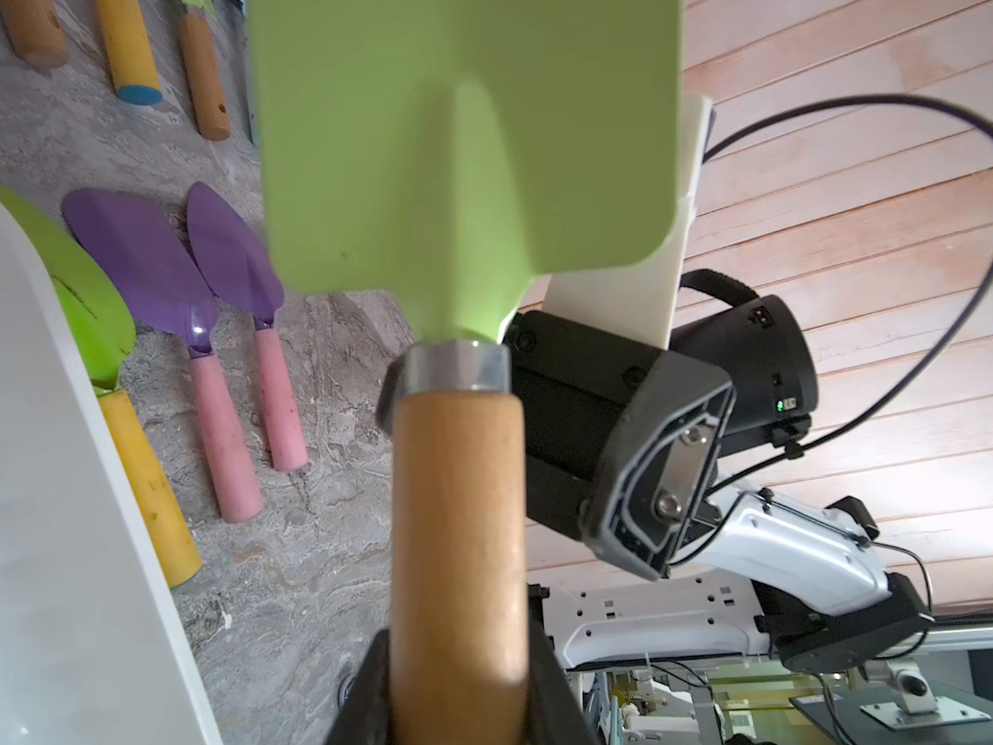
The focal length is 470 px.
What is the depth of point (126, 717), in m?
0.190
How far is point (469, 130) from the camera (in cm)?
7.2
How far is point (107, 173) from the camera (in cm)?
27.5
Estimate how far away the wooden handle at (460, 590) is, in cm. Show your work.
Physical size: about 2.0 cm
Opposite edges: (392, 592), (525, 590)
Size in the image = sqrt((525 - 392)^2 + (592 - 590)^2) = 133 px
Depth = focal length * physical size / size in the image = 470 * 2.0 / 133 = 7.1 cm
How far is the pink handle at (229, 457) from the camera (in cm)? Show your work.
Physical size: about 9.9 cm
Opposite edges: (204, 357), (245, 520)
Size in the image = sqrt((245 - 204)^2 + (520 - 357)^2) = 168 px
Depth = focal length * physical size / size in the image = 470 * 9.9 / 168 = 27.7 cm
